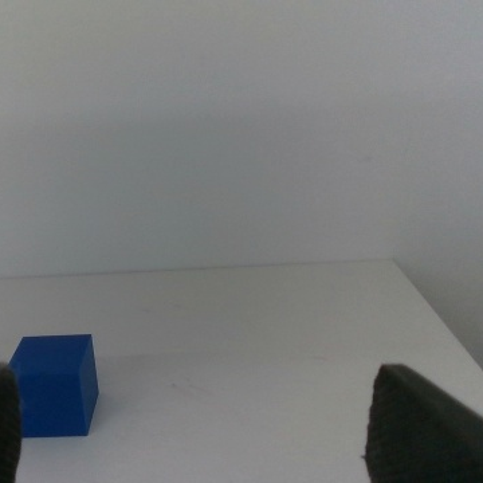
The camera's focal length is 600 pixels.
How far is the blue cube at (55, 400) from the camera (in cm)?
41.2
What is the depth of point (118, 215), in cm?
65.8
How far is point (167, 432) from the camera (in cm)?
41.0
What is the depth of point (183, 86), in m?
0.606
